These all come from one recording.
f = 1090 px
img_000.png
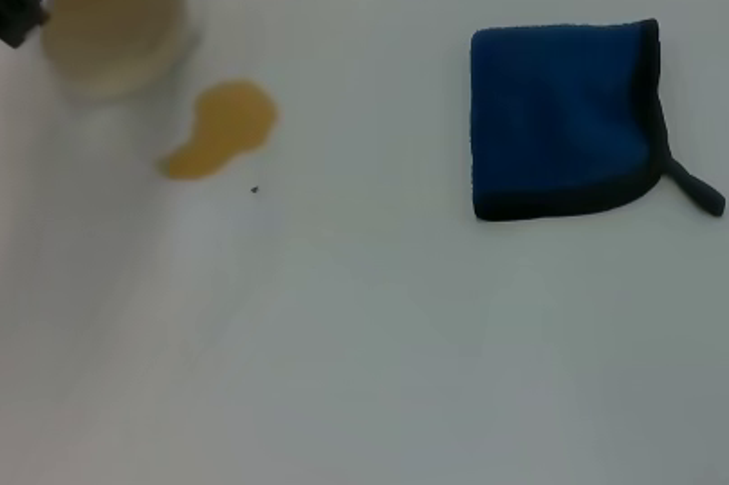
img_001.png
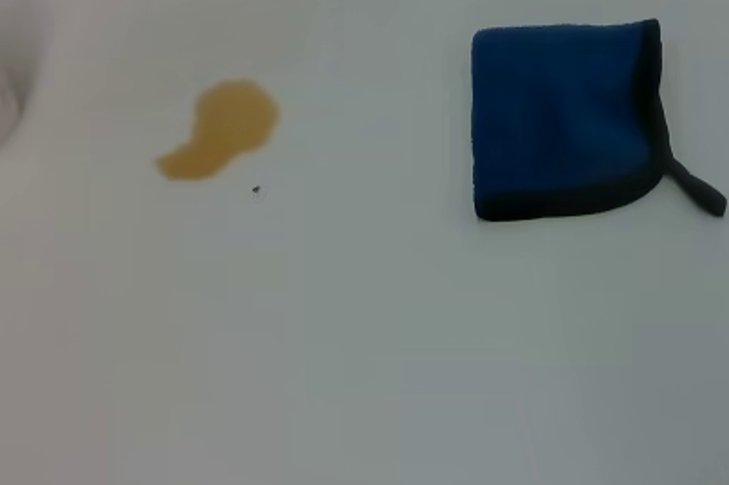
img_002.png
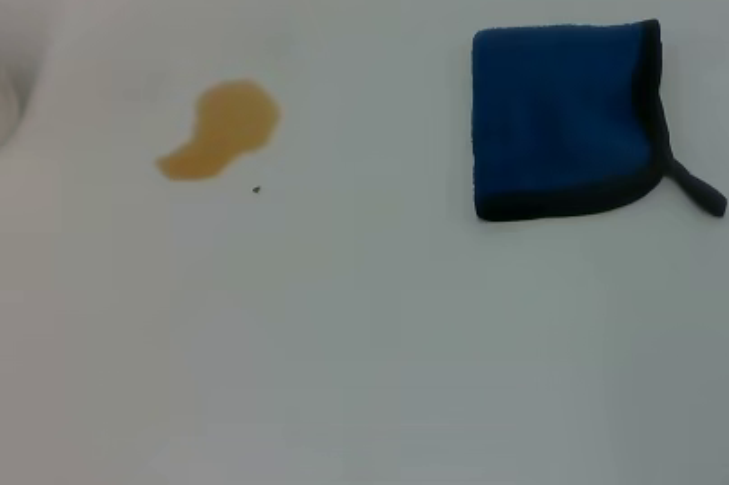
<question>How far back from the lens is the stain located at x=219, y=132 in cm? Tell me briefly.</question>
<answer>61.8 centimetres.</answer>
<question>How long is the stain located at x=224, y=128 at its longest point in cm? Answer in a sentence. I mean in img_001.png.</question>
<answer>It comes to about 7.5 centimetres.</answer>
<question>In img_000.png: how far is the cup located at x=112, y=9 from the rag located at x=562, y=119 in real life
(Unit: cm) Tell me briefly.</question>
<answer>Roughly 26.6 centimetres.</answer>
